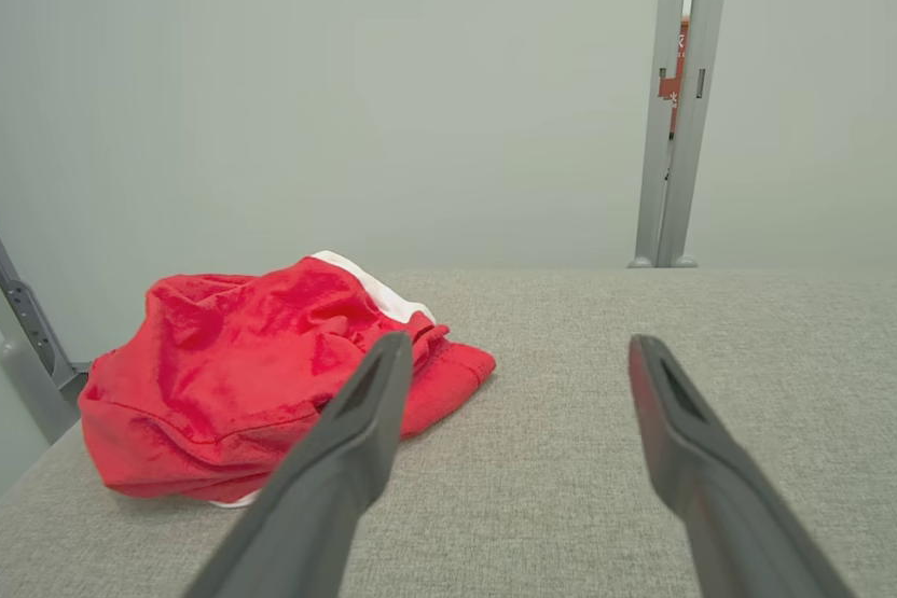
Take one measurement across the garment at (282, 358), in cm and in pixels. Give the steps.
Actual size ≈ 19.9 cm
Opposite edges: (85, 440), (416, 304)
Size in pixels = √((416 − 85)² + (440 − 304)²) = 358 px
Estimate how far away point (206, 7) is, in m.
0.622
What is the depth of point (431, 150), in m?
0.709
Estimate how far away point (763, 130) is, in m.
0.691
